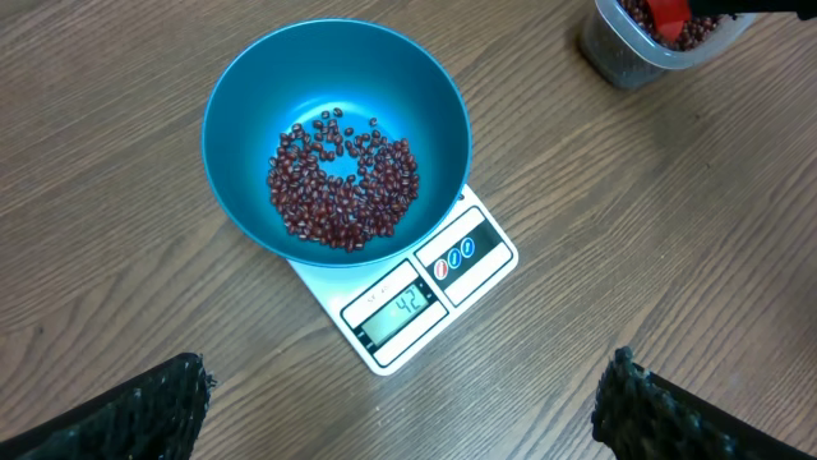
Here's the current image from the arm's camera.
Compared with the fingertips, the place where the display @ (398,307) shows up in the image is higher.
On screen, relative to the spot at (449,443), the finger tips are higher.
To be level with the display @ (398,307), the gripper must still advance 7.6 in.
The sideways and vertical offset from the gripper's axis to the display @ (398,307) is 0.3 in left and 4.8 in down.
